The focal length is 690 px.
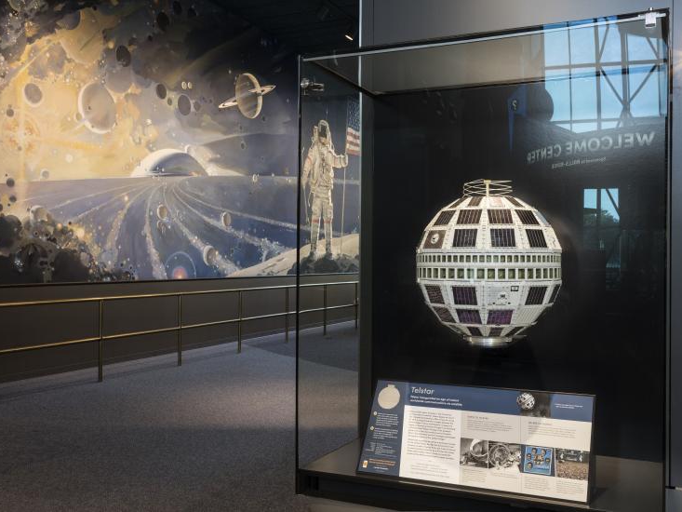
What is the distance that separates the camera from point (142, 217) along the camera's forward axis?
270 inches

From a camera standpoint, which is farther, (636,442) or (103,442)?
(103,442)

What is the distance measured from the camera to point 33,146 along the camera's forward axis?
18.9 ft

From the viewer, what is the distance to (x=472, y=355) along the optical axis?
2.50 metres

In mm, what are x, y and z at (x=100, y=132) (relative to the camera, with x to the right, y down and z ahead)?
(-2233, -1143, 6381)

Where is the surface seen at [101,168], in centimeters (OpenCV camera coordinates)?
(-222, -81, 640)

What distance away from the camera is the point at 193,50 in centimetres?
758

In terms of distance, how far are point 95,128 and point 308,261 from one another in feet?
15.2

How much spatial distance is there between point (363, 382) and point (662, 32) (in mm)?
1595

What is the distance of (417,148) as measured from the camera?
2.60m

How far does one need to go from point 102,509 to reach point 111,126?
4.49 meters

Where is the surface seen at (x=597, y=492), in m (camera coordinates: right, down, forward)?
(0.80, 0.73, 2.14)

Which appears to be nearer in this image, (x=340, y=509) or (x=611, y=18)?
(x=340, y=509)

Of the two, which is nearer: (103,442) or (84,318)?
(103,442)

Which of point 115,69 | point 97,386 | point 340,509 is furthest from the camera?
point 115,69

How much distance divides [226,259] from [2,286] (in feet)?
9.51

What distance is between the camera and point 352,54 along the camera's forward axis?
7.52ft

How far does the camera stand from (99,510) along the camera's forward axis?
9.23 feet

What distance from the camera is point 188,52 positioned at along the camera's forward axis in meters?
7.51

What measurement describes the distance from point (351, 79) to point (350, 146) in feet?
0.80

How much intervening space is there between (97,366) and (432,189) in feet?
15.8

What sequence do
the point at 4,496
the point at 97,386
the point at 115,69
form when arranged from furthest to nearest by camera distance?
the point at 115,69, the point at 97,386, the point at 4,496

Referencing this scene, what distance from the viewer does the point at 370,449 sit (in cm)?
238
